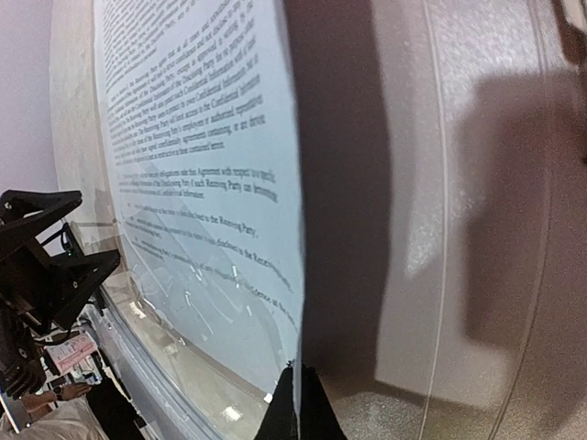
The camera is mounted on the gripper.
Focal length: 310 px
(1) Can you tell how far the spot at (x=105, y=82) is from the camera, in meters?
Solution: around 0.168 meters
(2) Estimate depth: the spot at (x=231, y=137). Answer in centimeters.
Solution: around 9.3 centimeters
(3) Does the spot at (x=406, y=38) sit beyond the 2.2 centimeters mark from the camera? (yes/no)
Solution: yes
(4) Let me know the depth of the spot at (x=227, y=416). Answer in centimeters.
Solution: around 17.0 centimeters
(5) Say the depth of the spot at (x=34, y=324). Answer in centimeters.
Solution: around 18.0 centimeters
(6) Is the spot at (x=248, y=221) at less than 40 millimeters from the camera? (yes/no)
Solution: no
